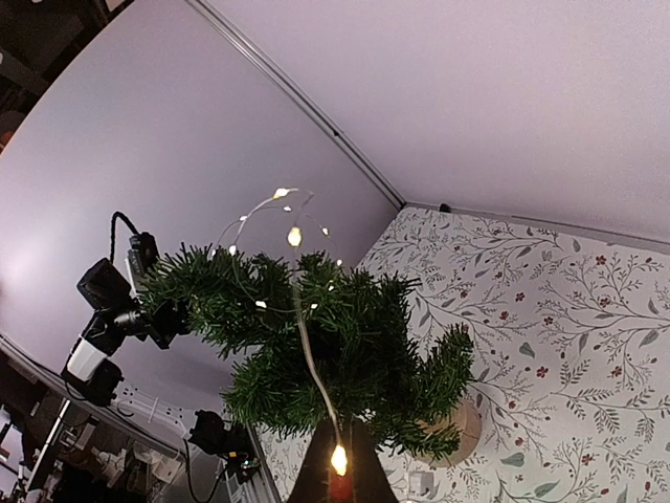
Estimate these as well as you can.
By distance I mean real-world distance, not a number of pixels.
Q: how far is it pixel (316,234) to pixel (281,304)
Roughly is fine.
A: ~68 centimeters
Q: how far pixel (338,130) from pixel (184,478)
Roughly is fine.
A: ~110 centimeters
Q: Distance, pixel (84,106) to pixel (606,385)? Roughly is fine.
A: ~113 centimeters
